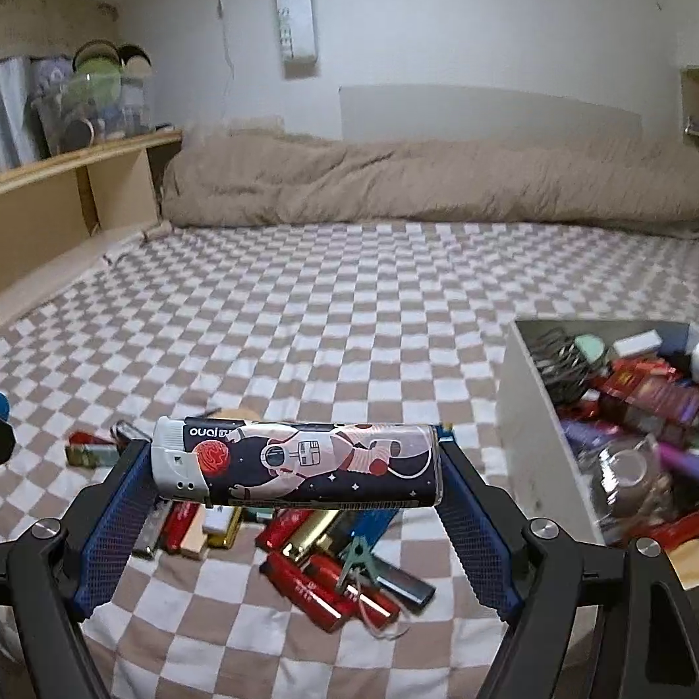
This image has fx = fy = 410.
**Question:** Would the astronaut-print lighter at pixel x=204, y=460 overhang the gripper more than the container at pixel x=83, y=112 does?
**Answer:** No

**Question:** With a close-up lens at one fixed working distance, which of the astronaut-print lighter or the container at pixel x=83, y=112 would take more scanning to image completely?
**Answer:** The container

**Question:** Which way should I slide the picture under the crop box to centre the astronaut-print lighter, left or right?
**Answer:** Right

